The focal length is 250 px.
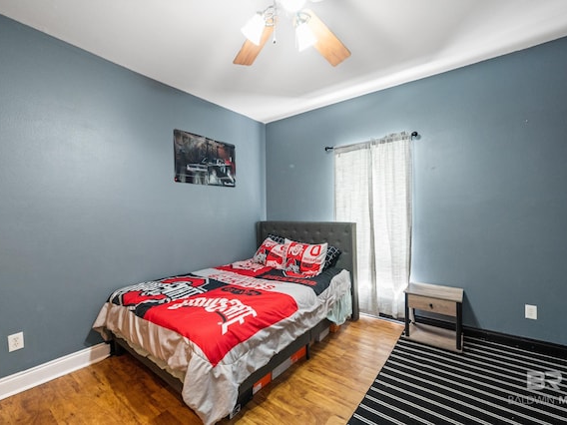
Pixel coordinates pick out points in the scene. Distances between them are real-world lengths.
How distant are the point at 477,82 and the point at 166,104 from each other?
3177 mm

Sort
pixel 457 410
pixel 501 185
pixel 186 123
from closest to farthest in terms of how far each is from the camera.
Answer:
pixel 457 410, pixel 501 185, pixel 186 123

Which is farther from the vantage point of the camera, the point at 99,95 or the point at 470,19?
the point at 99,95

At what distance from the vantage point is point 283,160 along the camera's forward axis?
3.75 metres

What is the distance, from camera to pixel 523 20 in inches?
72.7

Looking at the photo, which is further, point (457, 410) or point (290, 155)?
point (290, 155)

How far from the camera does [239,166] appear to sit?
11.7ft

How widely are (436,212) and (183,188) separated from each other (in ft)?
9.15

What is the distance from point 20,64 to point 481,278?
14.0ft

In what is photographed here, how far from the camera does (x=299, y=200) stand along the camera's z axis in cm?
359

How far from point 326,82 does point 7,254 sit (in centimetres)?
314

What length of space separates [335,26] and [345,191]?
173cm

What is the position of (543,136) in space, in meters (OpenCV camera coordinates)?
(2.25, -0.66, 2.10)

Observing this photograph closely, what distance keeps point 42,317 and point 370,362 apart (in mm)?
2651

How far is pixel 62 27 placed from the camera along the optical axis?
193 cm

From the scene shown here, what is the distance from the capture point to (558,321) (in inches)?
80.9

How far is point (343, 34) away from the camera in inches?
78.4

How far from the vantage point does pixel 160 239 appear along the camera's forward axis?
2.68 m

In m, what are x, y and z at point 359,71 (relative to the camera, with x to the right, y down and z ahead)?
(0.78, -1.43, 2.51)

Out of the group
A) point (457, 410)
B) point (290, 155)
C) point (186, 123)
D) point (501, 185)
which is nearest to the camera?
point (457, 410)

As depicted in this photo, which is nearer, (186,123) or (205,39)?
(205,39)

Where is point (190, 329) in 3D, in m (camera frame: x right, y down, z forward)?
(-0.55, 0.69, 1.48)

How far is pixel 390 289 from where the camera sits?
2798mm
